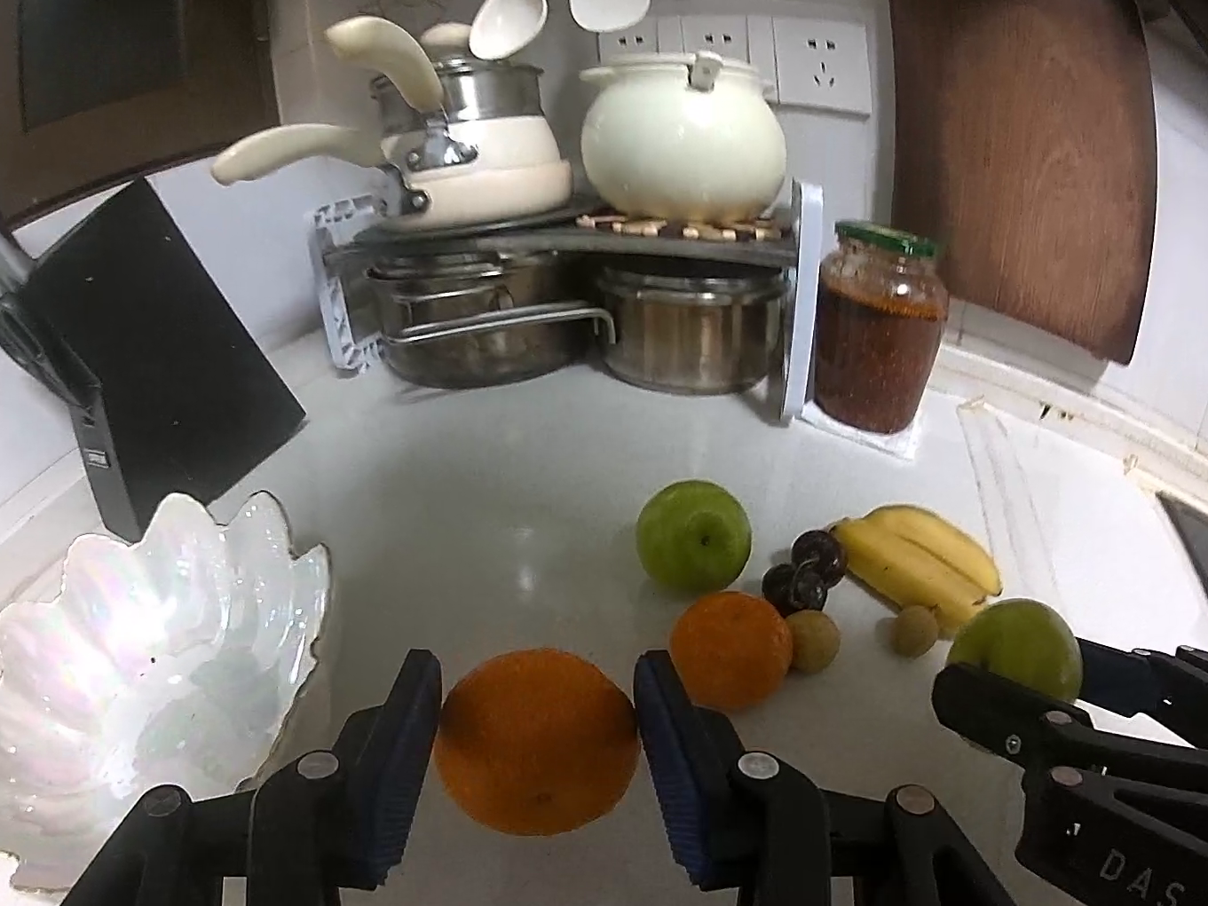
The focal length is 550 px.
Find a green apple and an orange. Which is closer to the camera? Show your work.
Green apple: at (693, 528), depth ≈ 21.5 cm
Orange: at (535, 744), depth ≈ 10.2 cm
Depths: 10.2 < 21.5
Closer: orange
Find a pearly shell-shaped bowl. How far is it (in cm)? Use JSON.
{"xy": [170, 657], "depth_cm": 21.6}
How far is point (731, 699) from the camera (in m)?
0.177
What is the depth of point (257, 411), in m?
0.357
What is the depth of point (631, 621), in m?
0.232
